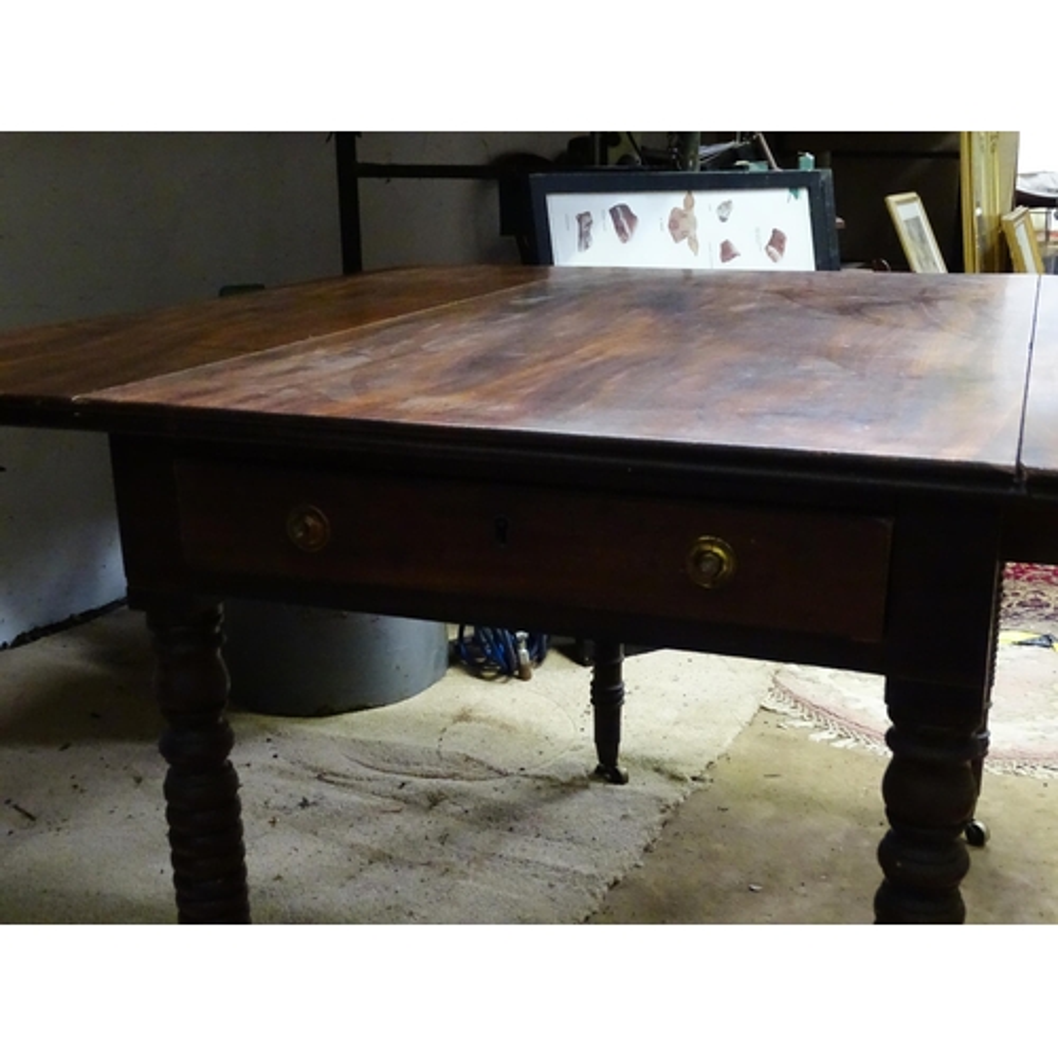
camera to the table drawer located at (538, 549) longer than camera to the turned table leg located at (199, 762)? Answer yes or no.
No
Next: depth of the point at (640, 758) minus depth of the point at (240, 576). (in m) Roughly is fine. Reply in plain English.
Around 0.8 m deeper.
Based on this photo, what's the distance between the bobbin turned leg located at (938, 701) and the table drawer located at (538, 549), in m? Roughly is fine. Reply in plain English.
Roughly 0.3 m.
